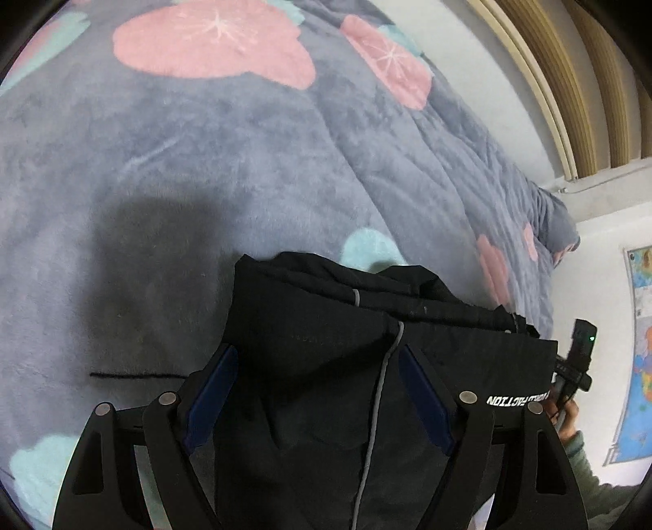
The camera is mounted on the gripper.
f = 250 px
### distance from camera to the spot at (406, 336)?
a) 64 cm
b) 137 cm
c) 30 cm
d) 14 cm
d

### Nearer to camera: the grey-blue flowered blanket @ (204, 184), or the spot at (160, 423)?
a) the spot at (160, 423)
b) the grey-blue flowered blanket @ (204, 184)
a

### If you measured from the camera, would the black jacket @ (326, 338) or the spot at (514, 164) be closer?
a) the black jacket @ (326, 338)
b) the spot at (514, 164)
a

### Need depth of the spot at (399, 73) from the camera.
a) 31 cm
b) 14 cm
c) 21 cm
a

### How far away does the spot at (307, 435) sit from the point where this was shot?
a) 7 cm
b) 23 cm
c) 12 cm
c

